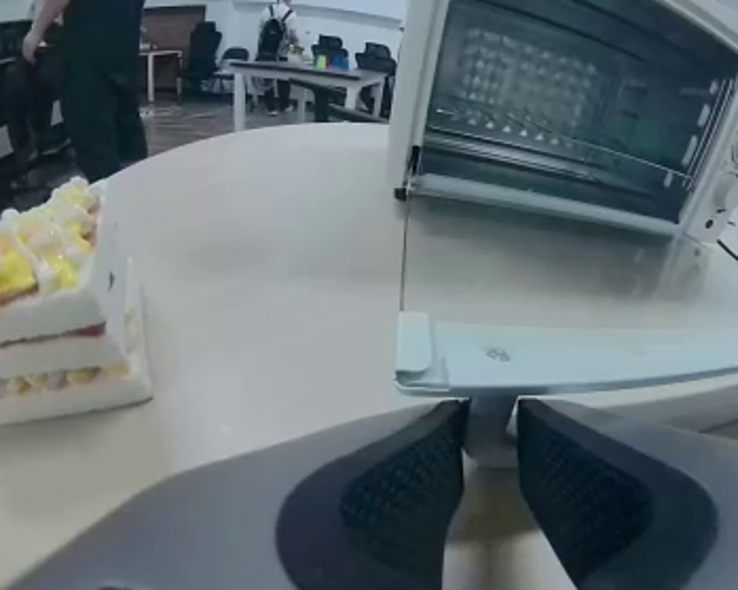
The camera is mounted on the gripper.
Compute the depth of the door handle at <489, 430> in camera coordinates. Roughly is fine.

I'd say 11 centimeters.

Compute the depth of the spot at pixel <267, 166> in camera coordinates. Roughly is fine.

I'd say 36 centimeters.

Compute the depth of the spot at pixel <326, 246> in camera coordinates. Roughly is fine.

I'd say 23 centimeters.

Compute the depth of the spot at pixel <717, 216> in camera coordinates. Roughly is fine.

I'd say 22 centimeters.

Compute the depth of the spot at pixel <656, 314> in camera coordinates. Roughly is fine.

I'd say 17 centimeters.

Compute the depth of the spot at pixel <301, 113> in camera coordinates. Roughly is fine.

I'd say 308 centimeters.

